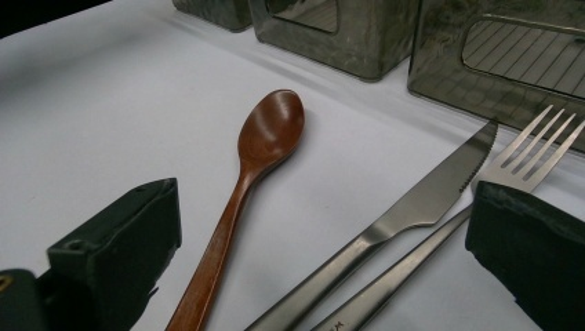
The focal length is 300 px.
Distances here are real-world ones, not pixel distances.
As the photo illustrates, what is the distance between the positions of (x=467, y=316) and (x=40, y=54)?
50.5cm

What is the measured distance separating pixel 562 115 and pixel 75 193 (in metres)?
0.30

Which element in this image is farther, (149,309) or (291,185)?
(291,185)

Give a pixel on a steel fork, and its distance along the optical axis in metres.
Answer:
[530, 156], 0.163 metres

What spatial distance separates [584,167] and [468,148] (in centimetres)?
5.3

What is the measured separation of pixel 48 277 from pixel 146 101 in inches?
9.45

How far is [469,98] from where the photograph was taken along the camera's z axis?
0.623 ft

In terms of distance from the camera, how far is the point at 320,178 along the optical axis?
0.578 feet

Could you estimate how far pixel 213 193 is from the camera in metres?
0.18

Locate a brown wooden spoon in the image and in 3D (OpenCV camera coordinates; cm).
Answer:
(266, 135), at (-1.6, -1.9, 19.0)

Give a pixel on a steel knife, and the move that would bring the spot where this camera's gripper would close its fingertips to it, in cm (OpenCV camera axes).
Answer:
[427,197], offset (6.1, 1.0, 4.2)

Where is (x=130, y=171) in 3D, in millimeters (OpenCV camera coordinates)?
(-111, 4, 206)

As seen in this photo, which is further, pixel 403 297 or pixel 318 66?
pixel 318 66

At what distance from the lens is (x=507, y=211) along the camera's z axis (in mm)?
70

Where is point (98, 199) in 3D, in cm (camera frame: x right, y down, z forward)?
(-12.5, 2.2, 19.3)

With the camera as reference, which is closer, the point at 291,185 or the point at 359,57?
the point at 291,185

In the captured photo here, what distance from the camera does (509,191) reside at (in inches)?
2.87

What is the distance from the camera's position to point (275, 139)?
0.19m

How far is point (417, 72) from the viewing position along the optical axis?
0.21m

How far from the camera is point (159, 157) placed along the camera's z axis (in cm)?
21.1

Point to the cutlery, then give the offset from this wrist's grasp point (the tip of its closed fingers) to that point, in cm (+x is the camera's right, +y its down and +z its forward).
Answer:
(373, 235), offset (3.0, 2.7, 3.3)
